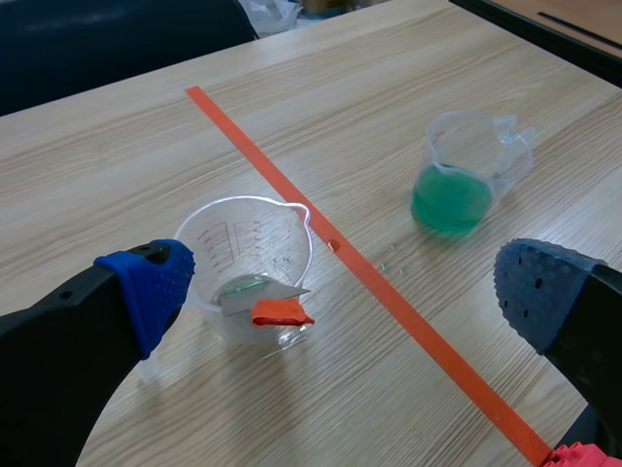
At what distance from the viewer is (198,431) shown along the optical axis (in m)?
0.265

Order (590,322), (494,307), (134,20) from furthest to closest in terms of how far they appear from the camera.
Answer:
(134,20) → (494,307) → (590,322)

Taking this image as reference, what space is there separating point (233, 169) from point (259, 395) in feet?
0.785

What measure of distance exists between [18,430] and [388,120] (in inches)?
19.05

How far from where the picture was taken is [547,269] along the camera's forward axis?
0.089 metres

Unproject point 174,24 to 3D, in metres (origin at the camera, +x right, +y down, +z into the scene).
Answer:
(-0.205, -0.316, 0.554)

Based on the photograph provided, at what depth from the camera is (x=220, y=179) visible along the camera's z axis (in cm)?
40.8

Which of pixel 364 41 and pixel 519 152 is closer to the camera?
pixel 519 152

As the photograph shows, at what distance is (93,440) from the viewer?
25.8cm

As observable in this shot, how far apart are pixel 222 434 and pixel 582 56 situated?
792mm

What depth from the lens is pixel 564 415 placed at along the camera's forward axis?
28.5 cm

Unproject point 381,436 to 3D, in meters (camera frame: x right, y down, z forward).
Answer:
(0.048, 0.139, 0.270)

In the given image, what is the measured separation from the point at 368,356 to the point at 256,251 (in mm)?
123

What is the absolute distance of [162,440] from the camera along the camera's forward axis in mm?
260

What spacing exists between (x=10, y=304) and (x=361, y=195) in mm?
331

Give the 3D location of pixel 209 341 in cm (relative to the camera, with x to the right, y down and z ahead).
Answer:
(-8.3, 7.9, 30.3)

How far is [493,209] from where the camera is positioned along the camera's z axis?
405 mm

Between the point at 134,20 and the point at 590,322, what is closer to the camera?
the point at 590,322

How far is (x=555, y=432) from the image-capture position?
0.913ft

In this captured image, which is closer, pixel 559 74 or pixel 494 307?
pixel 494 307

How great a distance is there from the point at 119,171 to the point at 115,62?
0.229m

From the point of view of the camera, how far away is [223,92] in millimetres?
501

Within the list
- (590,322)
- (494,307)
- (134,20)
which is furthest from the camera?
(134,20)
